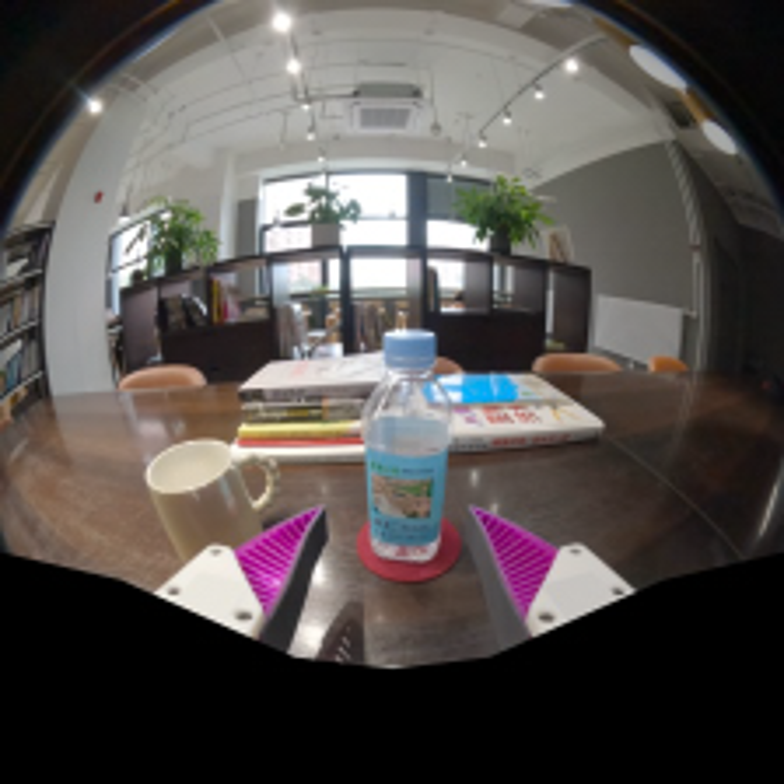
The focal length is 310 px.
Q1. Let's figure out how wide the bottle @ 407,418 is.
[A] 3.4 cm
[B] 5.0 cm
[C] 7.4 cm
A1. [B] 5.0 cm

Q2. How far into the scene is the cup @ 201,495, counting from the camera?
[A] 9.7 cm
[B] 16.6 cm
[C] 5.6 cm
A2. [B] 16.6 cm

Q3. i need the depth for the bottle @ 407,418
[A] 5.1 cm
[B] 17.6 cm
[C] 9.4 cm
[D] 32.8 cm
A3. [B] 17.6 cm

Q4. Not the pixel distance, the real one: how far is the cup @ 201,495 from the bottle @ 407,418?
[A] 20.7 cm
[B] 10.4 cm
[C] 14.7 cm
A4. [C] 14.7 cm

